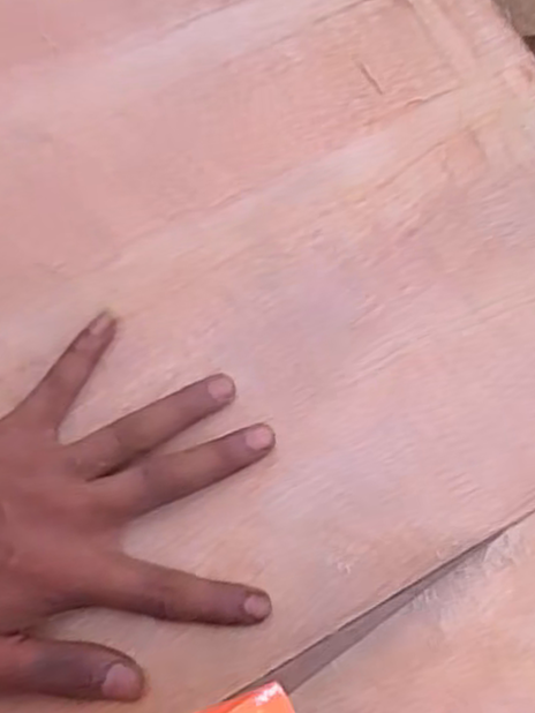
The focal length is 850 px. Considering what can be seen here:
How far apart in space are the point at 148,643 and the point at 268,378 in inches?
5.06

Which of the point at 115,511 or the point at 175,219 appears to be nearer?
the point at 115,511

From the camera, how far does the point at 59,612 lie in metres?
0.373

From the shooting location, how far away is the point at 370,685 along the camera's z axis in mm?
363

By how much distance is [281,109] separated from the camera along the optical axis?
0.443 m

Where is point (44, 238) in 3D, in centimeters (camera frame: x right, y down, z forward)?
(-10.9, -5.8, 43.0)

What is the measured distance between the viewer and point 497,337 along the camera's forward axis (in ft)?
1.324

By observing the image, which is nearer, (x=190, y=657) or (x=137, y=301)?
(x=190, y=657)

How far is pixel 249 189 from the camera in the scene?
1.423 feet

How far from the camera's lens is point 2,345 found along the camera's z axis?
16.40 inches

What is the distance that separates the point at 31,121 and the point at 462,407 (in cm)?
26.4

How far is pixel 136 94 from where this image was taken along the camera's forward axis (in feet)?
1.481

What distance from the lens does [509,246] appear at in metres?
0.417

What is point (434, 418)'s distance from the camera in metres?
0.395

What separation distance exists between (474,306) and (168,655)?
0.213 m

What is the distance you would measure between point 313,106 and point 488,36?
10.2 cm

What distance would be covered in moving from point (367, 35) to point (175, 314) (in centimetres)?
18.2

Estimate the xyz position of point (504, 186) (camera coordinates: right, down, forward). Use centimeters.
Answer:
(12.0, -8.6, 42.5)

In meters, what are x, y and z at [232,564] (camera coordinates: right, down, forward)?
(-0.015, 0.093, 0.383)

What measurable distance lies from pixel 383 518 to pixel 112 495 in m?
0.120
